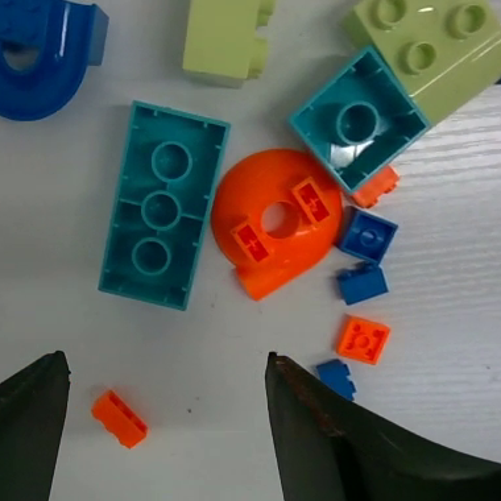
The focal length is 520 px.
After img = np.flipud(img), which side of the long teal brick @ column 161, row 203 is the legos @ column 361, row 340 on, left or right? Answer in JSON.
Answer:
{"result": "right"}
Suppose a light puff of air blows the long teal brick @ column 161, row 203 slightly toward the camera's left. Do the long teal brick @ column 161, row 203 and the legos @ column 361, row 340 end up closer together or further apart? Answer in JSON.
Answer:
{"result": "further apart"}
